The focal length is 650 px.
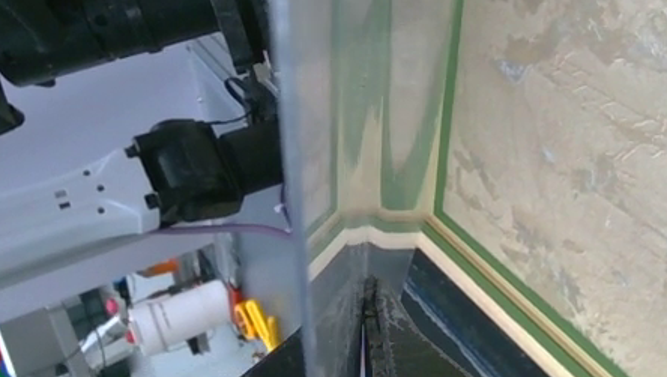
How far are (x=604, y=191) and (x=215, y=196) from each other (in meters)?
0.35

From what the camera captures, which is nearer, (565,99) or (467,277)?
(565,99)

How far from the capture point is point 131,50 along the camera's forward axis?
309 mm

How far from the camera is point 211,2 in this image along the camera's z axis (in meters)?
0.30

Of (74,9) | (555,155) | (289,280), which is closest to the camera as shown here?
(74,9)

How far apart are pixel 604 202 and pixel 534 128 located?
0.170ft

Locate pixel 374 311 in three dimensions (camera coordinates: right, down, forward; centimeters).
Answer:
(0.7, 2.1, 11.4)

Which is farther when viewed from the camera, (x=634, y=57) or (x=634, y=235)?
(x=634, y=235)

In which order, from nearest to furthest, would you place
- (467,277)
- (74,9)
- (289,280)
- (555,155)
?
(74,9) → (555,155) → (467,277) → (289,280)

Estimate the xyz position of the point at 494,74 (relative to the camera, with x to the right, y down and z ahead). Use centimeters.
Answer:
(8.5, -6.0, 33.9)

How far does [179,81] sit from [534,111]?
25.10 inches

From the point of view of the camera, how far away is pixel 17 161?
823 millimetres

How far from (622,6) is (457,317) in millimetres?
266

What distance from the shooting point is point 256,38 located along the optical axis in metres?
0.31

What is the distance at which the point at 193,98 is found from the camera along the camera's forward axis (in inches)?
35.27

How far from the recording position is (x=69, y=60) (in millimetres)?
304

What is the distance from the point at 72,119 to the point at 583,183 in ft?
2.27

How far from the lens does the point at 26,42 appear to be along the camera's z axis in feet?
0.95

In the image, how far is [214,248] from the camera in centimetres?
112.2

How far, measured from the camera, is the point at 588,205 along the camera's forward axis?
1.017 feet

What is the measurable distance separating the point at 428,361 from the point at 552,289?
0.943 ft

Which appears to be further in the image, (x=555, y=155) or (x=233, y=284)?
(x=233, y=284)

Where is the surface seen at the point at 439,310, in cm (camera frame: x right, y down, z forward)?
(7.9, 9.0, 48.0)
